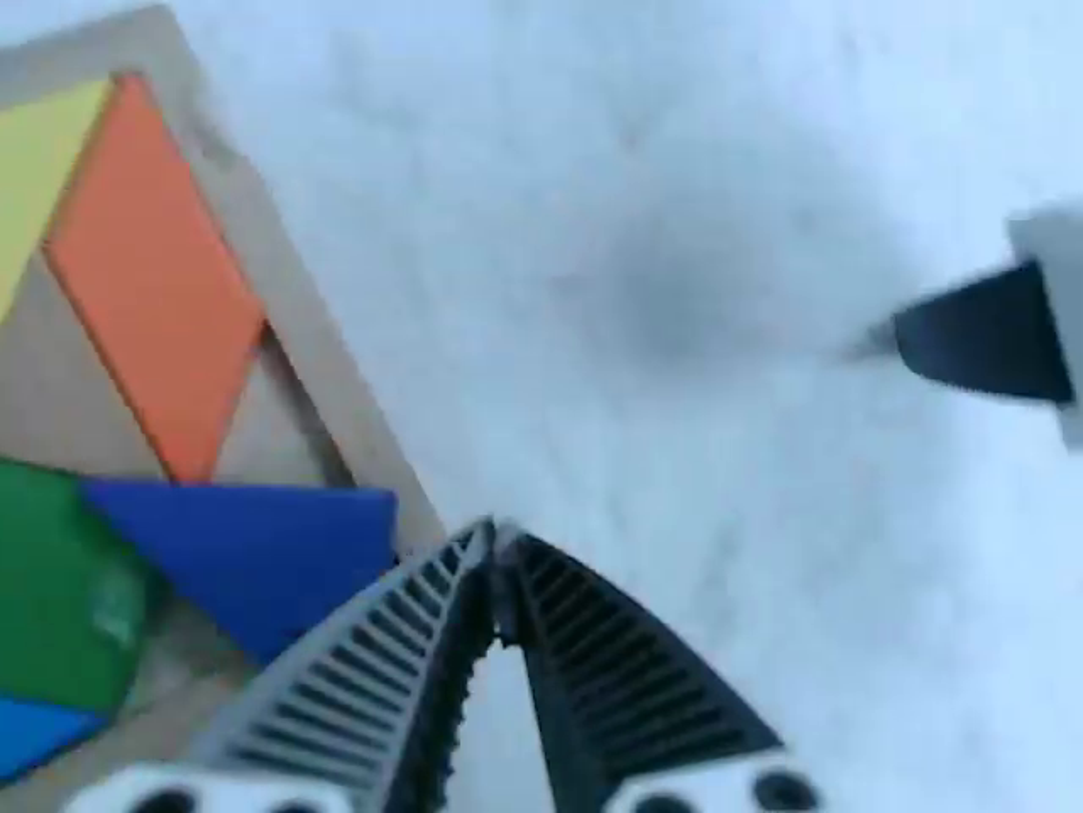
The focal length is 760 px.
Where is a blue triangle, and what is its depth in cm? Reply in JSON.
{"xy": [256, 542], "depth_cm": 12.5}
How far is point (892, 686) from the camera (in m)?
0.17
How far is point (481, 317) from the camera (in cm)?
15.2
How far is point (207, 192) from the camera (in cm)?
13.1
